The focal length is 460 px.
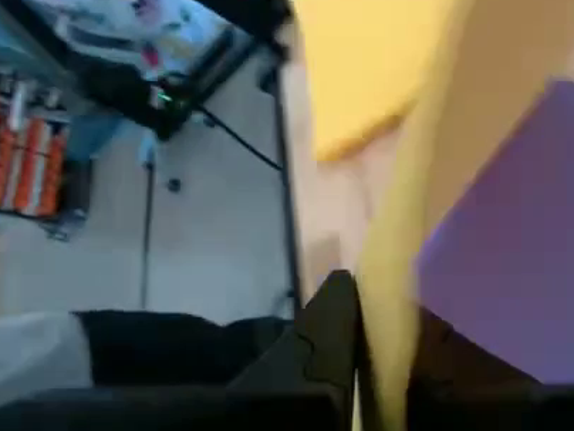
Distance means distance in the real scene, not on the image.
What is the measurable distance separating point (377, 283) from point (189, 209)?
222.9 cm

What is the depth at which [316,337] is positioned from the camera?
0.070 m

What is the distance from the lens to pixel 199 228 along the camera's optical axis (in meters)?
2.148

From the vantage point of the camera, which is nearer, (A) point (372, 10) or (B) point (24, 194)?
(A) point (372, 10)

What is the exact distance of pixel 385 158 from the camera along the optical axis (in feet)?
1.268

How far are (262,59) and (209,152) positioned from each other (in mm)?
1713

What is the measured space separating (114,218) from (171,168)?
716mm

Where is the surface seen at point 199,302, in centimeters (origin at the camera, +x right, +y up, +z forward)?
(-36.4, -36.6, 198.1)

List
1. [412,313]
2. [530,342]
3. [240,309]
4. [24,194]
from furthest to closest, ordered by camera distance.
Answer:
[24,194], [240,309], [530,342], [412,313]

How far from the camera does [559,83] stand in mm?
285

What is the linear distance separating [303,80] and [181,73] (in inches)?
10.94

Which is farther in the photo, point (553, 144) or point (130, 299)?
point (130, 299)

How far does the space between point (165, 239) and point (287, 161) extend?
6.507 feet

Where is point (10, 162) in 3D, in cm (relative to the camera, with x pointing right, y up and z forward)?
(-189.3, 36.1, 329.4)

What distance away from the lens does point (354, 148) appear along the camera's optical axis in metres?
0.418

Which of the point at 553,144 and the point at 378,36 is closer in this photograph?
the point at 553,144

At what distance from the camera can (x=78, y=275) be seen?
10.637ft

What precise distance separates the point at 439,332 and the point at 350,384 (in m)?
0.019

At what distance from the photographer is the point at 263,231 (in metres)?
1.767

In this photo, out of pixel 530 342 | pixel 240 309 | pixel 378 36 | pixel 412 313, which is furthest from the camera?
pixel 240 309

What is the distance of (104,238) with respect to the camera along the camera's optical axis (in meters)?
3.052

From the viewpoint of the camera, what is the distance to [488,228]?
29.9cm

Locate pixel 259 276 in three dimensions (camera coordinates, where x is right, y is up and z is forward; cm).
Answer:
(-9.8, -22.4, 171.1)
